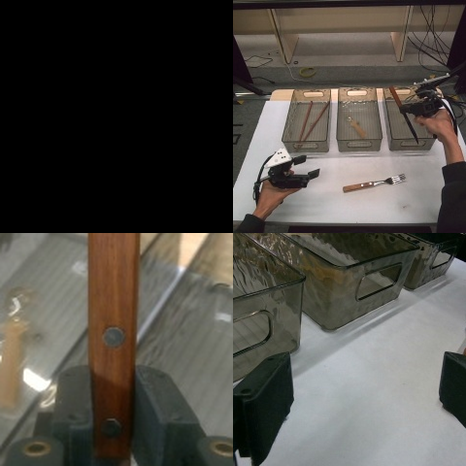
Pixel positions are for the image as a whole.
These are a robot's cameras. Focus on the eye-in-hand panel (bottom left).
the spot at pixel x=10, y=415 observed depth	27.2 cm
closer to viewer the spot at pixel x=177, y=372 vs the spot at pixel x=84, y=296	the spot at pixel x=177, y=372
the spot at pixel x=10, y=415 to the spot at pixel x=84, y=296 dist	13.0 cm
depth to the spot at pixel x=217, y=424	25.3 cm
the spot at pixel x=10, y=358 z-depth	29.5 cm
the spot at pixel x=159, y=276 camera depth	29.2 cm
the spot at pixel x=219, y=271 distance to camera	30.6 cm
